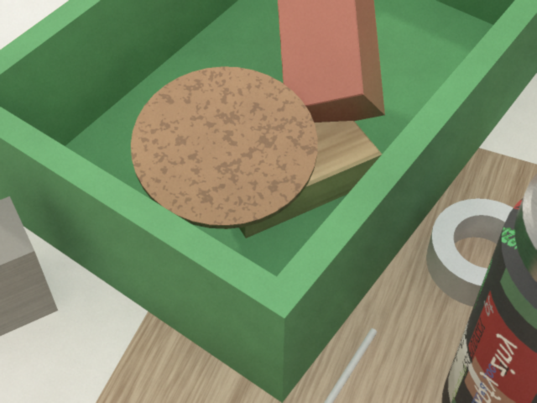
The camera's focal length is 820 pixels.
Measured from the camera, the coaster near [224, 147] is 15.5in away.
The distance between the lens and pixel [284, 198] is 15.0in.
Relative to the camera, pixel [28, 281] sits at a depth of 14.6in.
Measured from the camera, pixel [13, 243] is 14.2in away.
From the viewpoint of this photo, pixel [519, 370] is 11.0in away.
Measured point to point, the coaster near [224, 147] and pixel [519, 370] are 7.0in apart.
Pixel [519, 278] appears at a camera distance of 10.2in.
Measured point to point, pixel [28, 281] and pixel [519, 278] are 8.6in apart.
